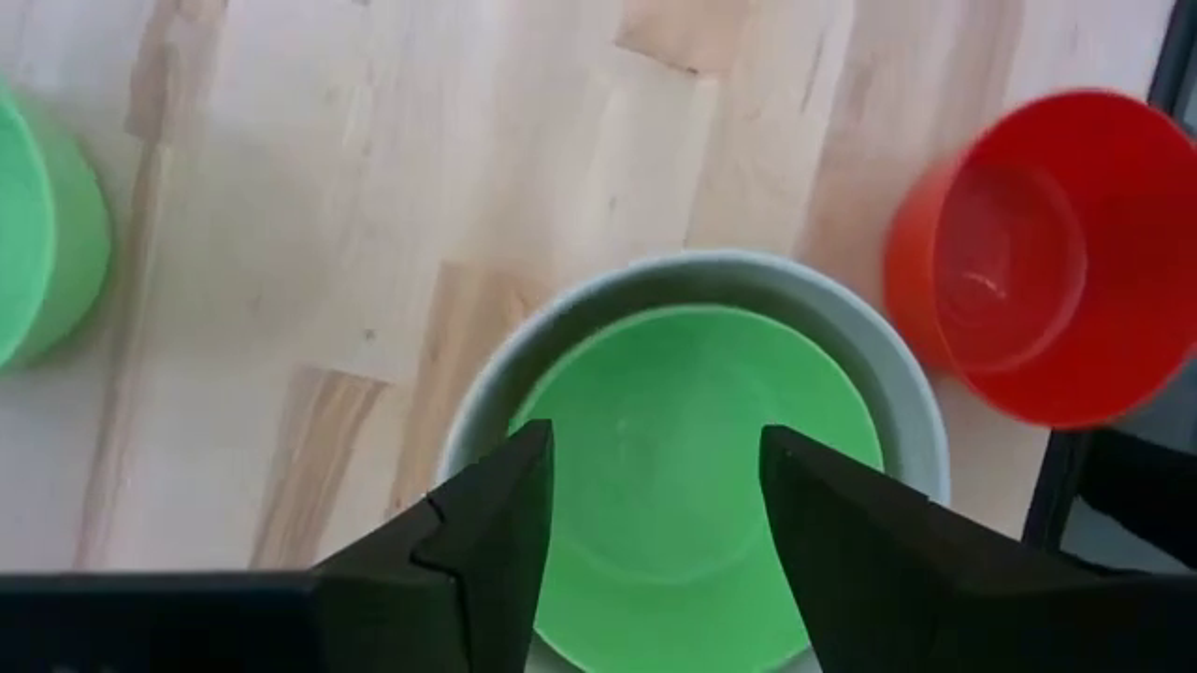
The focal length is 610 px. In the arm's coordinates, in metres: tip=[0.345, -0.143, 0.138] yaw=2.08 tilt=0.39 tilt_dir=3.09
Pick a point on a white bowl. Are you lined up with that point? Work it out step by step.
White bowl: pixel (898, 382)
Going straight down, the gripper lands at: (573, 393)
Gap right in the picture: about 0.093 m
Gap up in the picture: about 0.005 m
Picture right, in the arm's axes = (cos(yaw), sin(yaw)) = (cos(2.08), sin(2.08)) = (-0.487, 0.873)
Picture up, in the arm's axes = (-sin(yaw), cos(yaw)) = (-0.873, -0.487)
Move = gap right * picture right + gap up * picture up = 0.093 * (-0.487, 0.873) + 0.005 * (-0.873, -0.487) = (-0.050, 0.079) m
Target = tip + move = (0.345, -0.143) + (-0.050, 0.079) = (0.295, -0.064) m
Distance to move = sqrt((-0.050)^2 + 0.079^2) = 0.093 m
Lined up (within 0.02 m)? 0.093 >= 0.02, so no
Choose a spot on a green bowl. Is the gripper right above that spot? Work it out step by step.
Green bowl: pixel (692, 440)
Going straight down, the gripper lands at: (573, 393)
Gap right in the picture: about 0.048 m
Gap up in the picture: about -0.021 m
Picture right, in the arm's axes = (cos(yaw), sin(yaw)) = (cos(2.08), sin(2.08)) = (-0.487, 0.873)
Picture up, in the arm's axes = (-sin(yaw), cos(yaw)) = (-0.873, -0.487)
Move = gap right * picture right + gap up * picture up = 0.048 * (-0.487, 0.873) + (-0.021) * (-0.873, -0.487) = (-0.005, 0.052) m
Target = tip + move = (0.345, -0.143) + (-0.005, 0.052) = (0.340, -0.091) m
Distance to move = sqrt((-0.005)^2 + 0.052^2) = 0.052 m
Lined up (within 0.02 m)? 0.052 >= 0.02, so no
